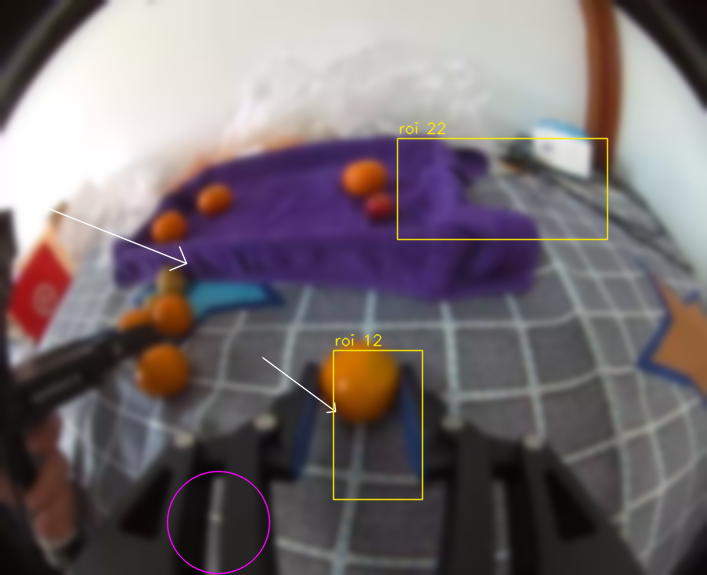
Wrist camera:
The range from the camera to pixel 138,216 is 31.2 centimeters.
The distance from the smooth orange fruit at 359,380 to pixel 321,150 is 29.7 centimeters.
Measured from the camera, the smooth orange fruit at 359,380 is 9.9 centimeters away.
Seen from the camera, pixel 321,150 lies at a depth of 29.7 centimeters.
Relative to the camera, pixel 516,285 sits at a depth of 14.7 centimeters.
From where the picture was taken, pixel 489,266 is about 14.1 centimeters away.
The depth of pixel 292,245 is 16.0 centimeters.
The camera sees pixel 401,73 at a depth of 27.6 centimeters.
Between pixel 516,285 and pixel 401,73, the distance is 33.4 centimeters.
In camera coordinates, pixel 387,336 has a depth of 14.1 centimeters.
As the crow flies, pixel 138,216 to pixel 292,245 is 36.1 centimeters.
